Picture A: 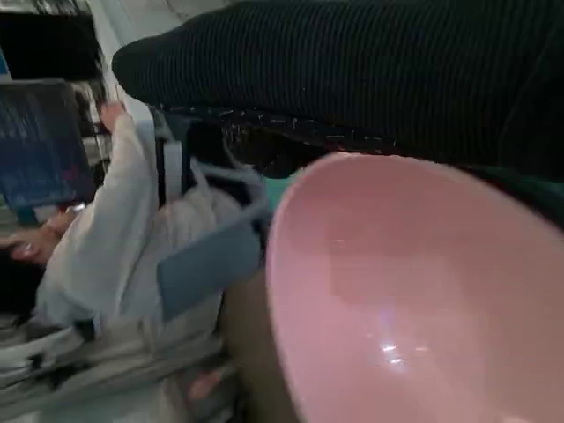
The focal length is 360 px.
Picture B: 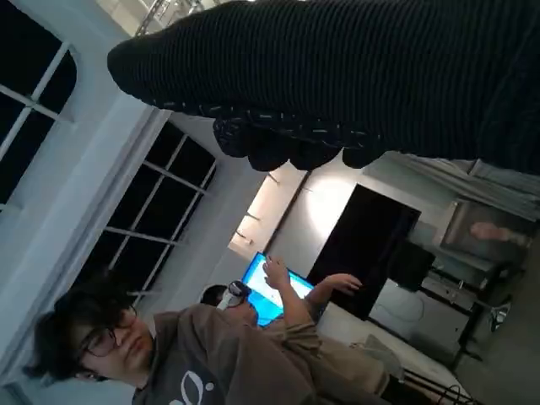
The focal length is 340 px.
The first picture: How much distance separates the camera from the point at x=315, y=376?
About 20.5 centimetres.

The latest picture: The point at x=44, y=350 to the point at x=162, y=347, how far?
About 20.9 centimetres.

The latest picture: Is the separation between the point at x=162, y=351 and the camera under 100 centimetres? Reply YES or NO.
YES.

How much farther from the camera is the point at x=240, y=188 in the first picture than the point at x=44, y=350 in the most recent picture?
53.3 centimetres.

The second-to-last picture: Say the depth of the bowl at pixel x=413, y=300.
About 19.5 centimetres.

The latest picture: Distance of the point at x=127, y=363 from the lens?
About 65.1 centimetres.

